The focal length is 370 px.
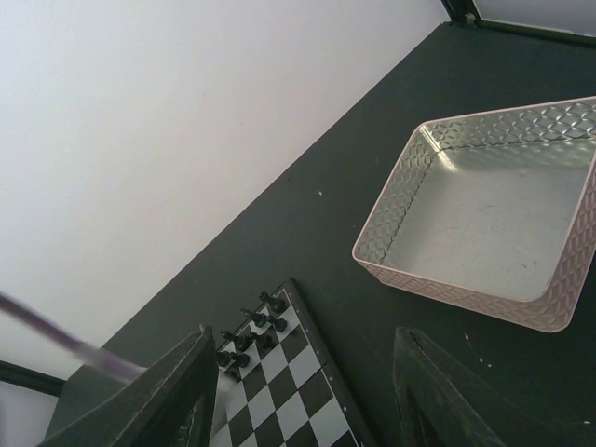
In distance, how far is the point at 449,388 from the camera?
0.202ft

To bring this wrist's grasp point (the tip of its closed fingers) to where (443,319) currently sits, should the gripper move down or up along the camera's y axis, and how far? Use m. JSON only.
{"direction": "down", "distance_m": 0.047}

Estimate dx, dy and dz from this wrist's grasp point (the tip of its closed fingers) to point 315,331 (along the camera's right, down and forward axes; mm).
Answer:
(19, 77, 283)

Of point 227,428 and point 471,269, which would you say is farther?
point 227,428

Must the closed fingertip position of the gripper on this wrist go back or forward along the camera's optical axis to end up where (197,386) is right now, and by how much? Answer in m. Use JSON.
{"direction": "back", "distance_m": 0.017}

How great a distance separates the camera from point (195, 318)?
0.601 metres

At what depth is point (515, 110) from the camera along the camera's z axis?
0.318 metres

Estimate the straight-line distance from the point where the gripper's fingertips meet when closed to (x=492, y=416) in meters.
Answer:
0.050

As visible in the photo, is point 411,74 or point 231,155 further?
point 231,155

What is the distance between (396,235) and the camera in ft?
1.283

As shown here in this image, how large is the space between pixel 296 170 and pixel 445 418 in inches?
23.41

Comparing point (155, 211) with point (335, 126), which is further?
point (155, 211)

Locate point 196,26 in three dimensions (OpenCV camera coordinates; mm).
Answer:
(-149, -304, 554)

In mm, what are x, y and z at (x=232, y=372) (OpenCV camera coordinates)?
(-73, 175, 427)

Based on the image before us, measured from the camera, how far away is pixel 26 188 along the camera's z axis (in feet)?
2.097

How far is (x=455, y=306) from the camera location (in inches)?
11.96

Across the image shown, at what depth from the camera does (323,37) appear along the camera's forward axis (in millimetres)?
600

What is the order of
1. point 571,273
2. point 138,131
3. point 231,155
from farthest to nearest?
point 231,155 > point 138,131 > point 571,273

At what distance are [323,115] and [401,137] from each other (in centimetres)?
22.3

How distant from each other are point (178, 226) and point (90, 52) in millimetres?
339

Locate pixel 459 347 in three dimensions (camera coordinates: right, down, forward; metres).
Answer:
(0.129, 0.096, 0.283)

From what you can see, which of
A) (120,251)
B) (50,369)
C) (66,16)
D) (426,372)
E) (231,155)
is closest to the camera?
(426,372)

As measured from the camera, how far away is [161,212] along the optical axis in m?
0.719

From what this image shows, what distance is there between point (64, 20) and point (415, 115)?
1.690ft

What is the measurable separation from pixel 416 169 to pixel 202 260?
1.507 ft

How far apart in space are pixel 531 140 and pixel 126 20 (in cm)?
55.4

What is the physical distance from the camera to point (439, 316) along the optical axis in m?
0.310
